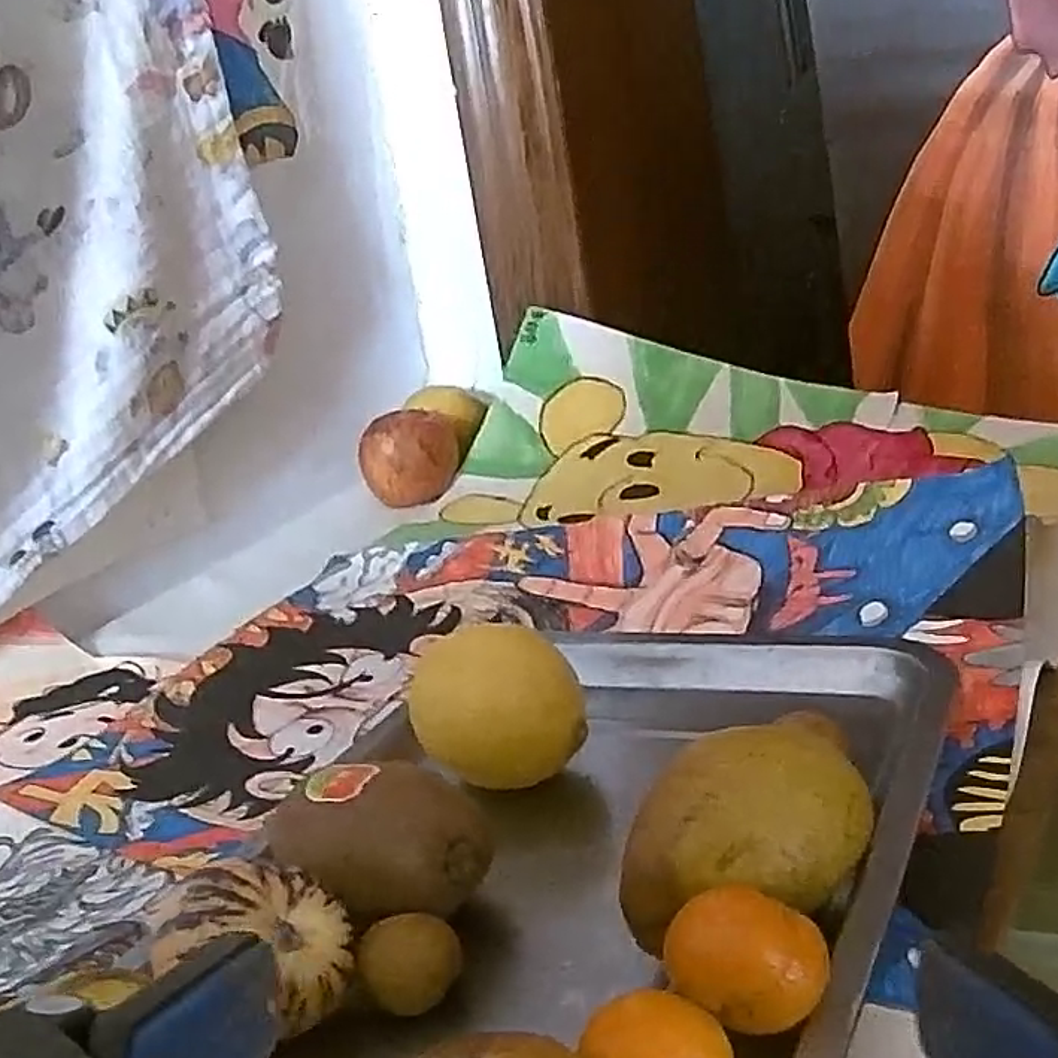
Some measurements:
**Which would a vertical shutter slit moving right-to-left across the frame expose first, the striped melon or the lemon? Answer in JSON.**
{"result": "the lemon"}

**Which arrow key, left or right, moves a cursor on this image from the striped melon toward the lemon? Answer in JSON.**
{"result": "right"}

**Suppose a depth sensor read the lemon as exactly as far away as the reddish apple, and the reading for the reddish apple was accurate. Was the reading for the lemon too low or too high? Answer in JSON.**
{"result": "too high"}

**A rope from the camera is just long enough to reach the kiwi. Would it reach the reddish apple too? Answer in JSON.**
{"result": "no"}

